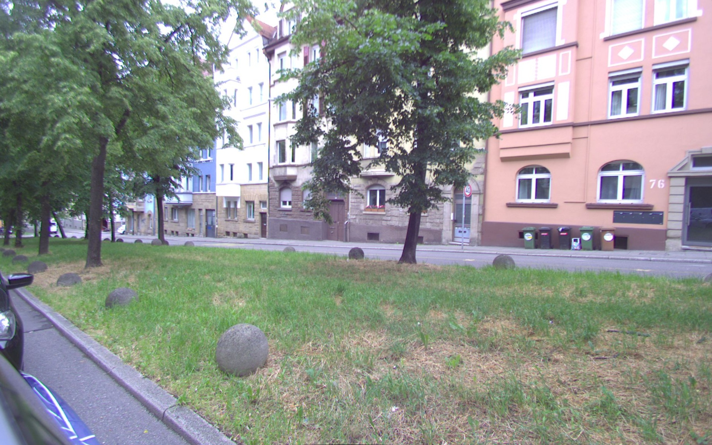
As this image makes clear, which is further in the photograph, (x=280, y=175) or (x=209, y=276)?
(x=280, y=175)

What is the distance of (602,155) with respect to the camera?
1479 centimetres

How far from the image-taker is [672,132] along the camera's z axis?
43.8 ft

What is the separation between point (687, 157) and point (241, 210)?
29.3 metres

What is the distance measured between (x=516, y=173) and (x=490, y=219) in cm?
238

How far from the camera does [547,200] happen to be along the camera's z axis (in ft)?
53.7

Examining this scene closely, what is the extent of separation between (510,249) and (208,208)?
29.8 metres

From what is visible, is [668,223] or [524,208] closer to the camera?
[668,223]

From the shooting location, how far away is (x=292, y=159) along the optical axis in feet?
103

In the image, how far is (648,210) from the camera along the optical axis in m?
13.8

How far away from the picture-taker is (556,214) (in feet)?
52.3

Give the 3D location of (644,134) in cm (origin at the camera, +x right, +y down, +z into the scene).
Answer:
(1102, -317, 1385)

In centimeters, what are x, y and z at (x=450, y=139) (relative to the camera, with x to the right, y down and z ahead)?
(208, -167, 773)

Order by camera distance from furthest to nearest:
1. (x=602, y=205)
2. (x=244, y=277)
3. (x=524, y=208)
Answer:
(x=524, y=208) > (x=602, y=205) > (x=244, y=277)

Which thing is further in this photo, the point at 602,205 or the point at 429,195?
the point at 602,205

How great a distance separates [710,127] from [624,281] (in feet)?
36.3

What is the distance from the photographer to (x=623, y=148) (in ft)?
47.0

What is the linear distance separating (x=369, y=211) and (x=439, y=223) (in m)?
4.85

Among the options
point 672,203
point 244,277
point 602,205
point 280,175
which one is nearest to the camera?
point 244,277

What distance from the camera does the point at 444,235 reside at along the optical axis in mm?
19424

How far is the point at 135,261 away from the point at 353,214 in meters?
14.1

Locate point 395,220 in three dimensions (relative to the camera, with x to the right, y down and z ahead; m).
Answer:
(2.66, -0.06, 21.59)

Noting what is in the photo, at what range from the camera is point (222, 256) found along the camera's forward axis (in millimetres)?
12625
